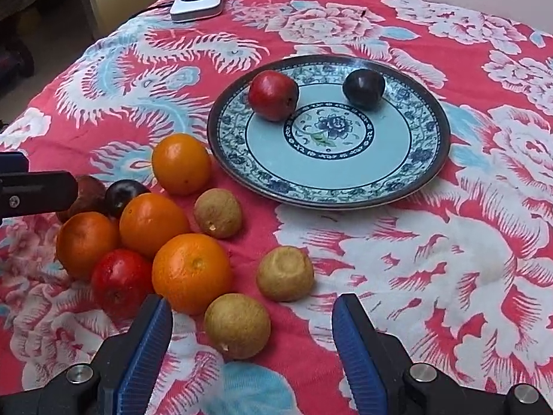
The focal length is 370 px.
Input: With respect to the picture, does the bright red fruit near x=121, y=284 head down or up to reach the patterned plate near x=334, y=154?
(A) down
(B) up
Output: B
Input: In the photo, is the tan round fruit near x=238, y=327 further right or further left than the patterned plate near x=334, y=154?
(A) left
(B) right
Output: A
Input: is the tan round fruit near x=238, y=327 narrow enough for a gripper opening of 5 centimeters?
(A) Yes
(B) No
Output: A
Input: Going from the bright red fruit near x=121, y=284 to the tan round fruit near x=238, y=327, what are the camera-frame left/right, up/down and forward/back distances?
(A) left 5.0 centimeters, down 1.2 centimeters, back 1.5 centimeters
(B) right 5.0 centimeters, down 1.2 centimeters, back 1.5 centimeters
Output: B
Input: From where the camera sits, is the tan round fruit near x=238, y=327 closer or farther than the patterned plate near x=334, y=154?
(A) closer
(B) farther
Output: A
